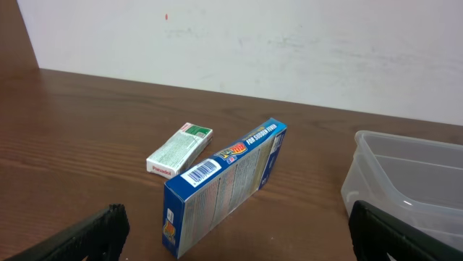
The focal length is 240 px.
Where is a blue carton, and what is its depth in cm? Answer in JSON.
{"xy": [205, 193], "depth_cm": 20.8}
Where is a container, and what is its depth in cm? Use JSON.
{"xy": [404, 177], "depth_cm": 33.8}
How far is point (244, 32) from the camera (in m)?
0.543
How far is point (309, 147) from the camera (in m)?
0.448
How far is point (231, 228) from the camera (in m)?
0.280
